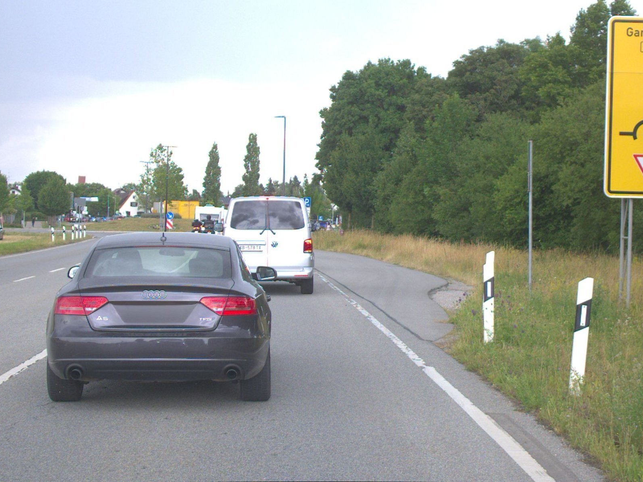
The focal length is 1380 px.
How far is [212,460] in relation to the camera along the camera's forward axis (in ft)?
28.8

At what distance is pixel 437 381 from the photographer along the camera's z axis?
13237mm

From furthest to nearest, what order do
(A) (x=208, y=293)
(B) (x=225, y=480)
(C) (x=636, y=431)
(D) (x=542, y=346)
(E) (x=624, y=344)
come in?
(E) (x=624, y=344)
(D) (x=542, y=346)
(A) (x=208, y=293)
(C) (x=636, y=431)
(B) (x=225, y=480)

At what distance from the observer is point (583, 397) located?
11.7 meters

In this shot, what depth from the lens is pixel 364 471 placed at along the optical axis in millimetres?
8503

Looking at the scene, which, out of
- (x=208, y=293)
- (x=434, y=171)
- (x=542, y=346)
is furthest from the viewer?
(x=434, y=171)

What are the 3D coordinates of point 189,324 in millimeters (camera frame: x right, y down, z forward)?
(-992, 625, 10333)

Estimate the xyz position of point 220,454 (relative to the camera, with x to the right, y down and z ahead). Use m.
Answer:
(-0.66, 1.39, 9.01)

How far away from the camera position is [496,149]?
5751 cm

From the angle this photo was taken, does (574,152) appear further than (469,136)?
No

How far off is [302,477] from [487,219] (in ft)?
177

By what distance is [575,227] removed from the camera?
2032 inches

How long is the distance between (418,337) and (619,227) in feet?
96.3

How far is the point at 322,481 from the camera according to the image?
8.06 metres

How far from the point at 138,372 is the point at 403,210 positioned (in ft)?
223

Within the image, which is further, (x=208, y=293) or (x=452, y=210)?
(x=452, y=210)

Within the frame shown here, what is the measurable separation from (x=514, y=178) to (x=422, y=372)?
4157 cm

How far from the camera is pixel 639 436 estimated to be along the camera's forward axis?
30.5ft

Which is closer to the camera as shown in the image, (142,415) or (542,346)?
(142,415)

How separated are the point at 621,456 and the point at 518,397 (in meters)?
3.39

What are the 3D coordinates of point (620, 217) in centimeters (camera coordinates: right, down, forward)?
(978, -75, 4508)

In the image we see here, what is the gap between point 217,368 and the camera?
33.9ft

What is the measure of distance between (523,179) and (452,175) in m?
12.2
